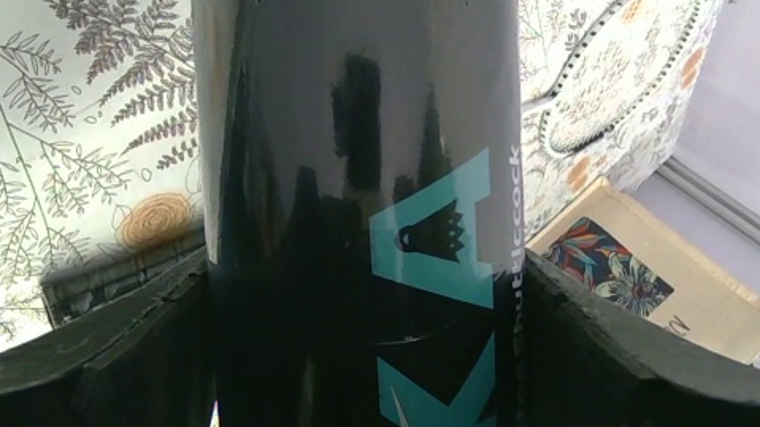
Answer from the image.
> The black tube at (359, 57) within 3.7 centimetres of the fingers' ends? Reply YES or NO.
NO
